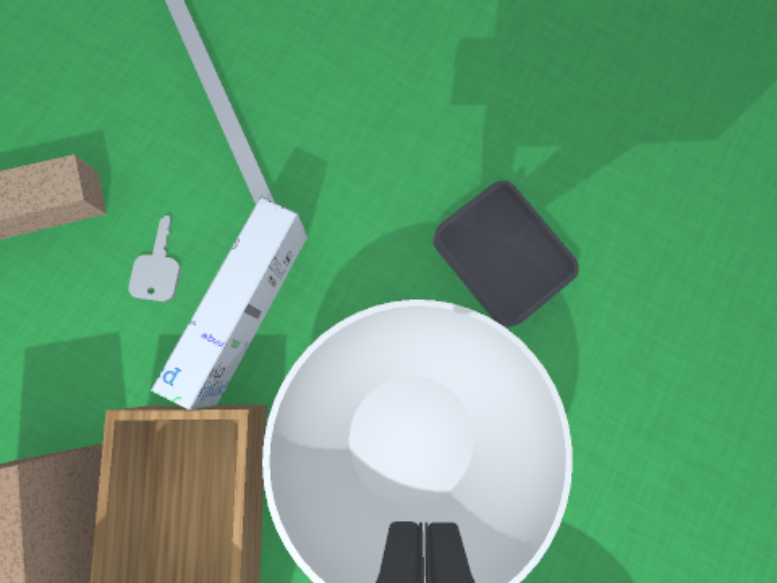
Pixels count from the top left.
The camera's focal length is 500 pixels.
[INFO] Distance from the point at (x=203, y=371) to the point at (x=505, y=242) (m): 0.177
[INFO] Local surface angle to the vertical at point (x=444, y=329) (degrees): 29
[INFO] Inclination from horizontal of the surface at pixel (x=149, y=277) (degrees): 0
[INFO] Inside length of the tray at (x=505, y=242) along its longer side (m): 0.067
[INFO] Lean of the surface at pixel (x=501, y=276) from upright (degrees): 90
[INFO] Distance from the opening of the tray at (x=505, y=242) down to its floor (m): 0.008
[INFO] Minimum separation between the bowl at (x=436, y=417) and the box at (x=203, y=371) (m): 0.035
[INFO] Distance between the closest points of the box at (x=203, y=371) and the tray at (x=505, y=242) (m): 0.072
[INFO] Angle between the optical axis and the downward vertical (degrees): 10
